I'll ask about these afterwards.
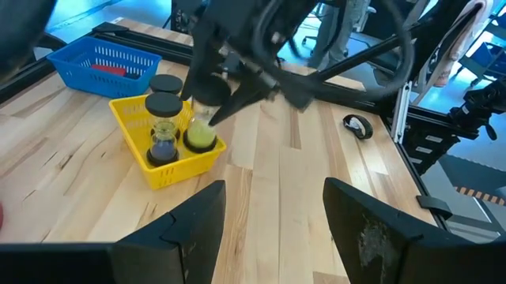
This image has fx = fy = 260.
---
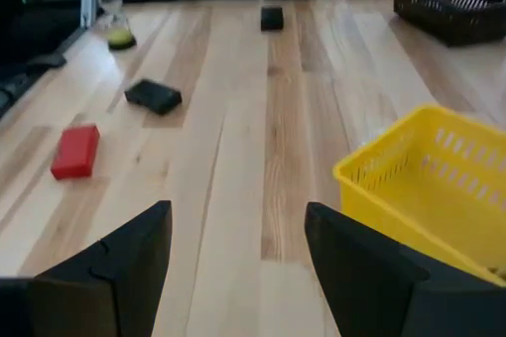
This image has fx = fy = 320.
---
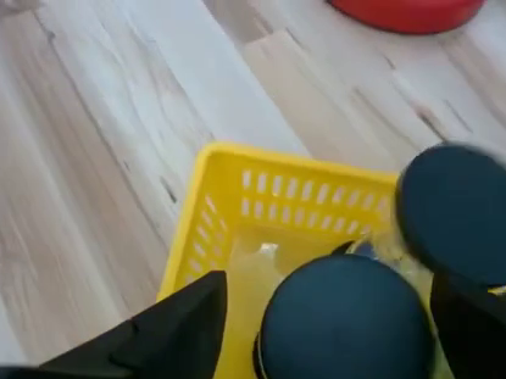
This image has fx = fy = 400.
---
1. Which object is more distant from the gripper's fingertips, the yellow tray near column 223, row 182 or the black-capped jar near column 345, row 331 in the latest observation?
yellow tray
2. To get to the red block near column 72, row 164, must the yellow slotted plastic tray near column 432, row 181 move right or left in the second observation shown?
left
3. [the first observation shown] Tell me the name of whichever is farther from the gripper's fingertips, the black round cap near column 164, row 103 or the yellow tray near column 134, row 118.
yellow tray
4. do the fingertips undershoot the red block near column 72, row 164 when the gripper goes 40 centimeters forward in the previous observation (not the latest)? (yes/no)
no
